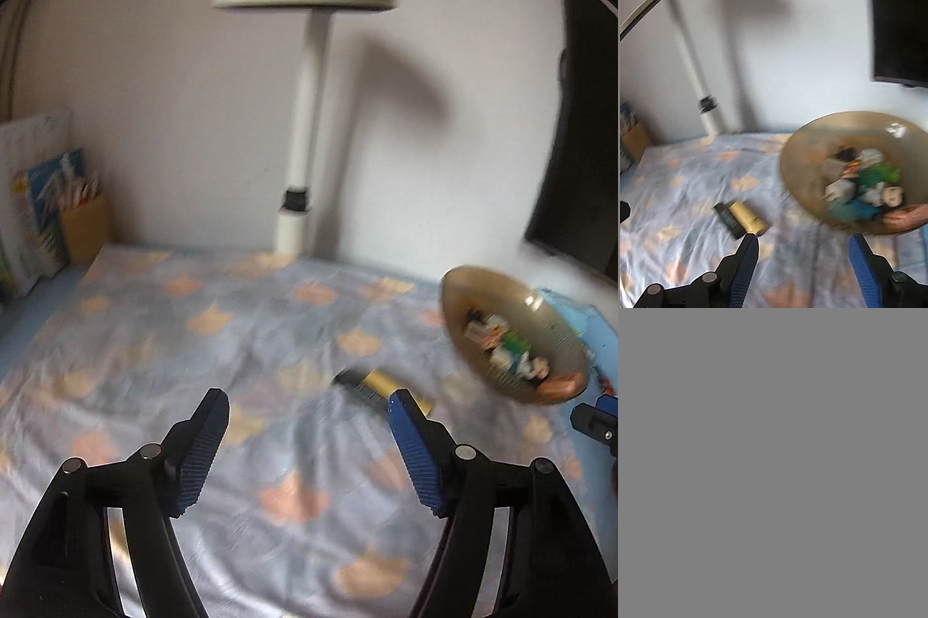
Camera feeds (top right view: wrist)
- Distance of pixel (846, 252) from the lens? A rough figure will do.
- ~0.22 m
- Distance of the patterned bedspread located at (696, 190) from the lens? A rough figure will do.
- ~0.38 m
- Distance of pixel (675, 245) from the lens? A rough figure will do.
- ~0.29 m
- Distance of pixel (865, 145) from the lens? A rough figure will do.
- ~0.36 m
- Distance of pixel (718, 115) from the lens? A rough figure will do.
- ~0.43 m
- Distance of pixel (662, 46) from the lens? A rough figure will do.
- ~0.42 m
